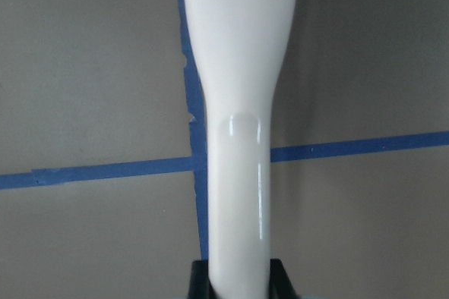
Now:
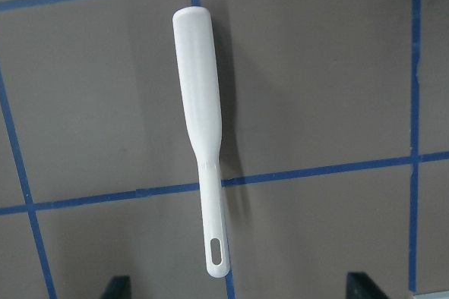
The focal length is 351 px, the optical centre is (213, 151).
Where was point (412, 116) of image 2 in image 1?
out of view
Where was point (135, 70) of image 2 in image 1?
out of view
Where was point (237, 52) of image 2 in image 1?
out of view
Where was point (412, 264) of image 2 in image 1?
out of view
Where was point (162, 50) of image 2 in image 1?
out of view
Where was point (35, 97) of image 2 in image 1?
out of view
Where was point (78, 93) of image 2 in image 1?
out of view
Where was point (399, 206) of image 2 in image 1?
out of view
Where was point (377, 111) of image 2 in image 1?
out of view
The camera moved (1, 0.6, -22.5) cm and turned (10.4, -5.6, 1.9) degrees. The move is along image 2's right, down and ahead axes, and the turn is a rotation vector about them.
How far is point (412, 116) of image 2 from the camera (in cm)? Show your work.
Match in image 1: out of view, so can't triangulate
Depth ~ 42.0 cm
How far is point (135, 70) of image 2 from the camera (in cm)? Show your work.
Match in image 1: out of view, so can't triangulate
Depth ~ 40.8 cm
